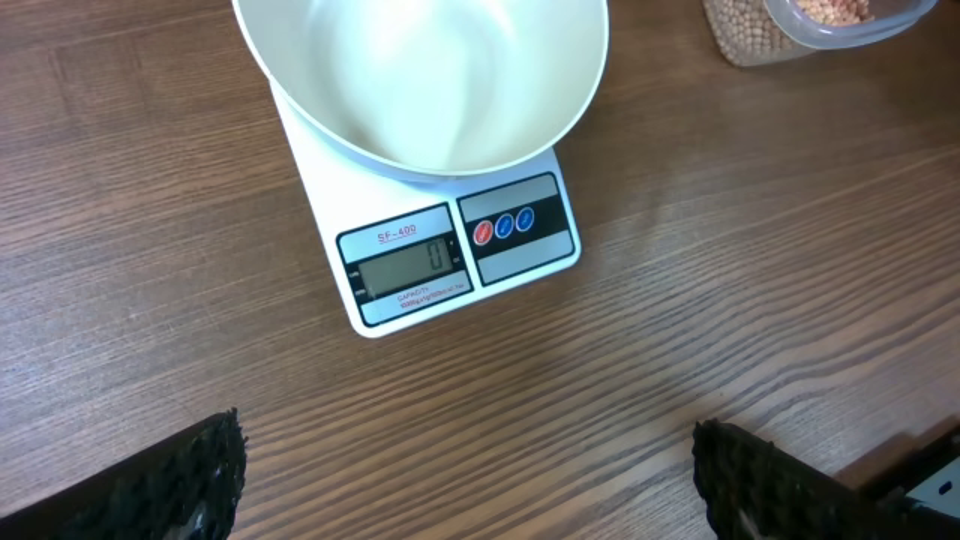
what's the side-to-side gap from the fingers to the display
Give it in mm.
left by 40
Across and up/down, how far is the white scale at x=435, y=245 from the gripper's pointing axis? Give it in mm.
left by 27, down by 40
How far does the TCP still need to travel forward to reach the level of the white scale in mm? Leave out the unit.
193
